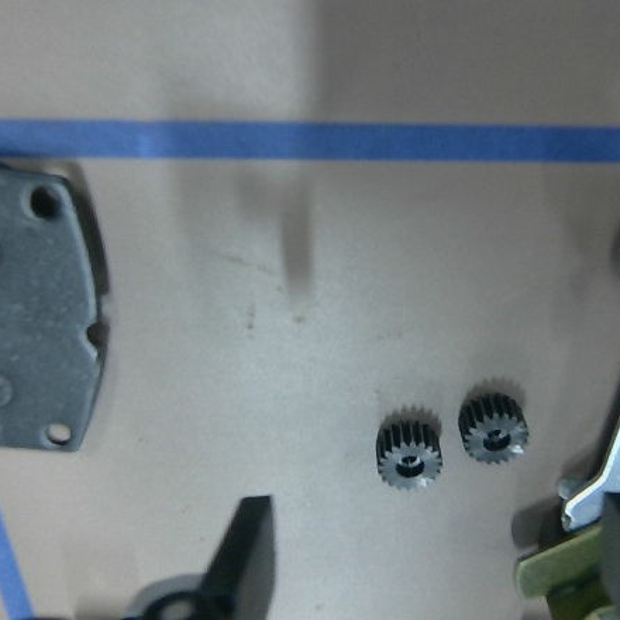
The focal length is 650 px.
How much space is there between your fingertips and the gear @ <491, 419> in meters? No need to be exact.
About 0.05 metres.

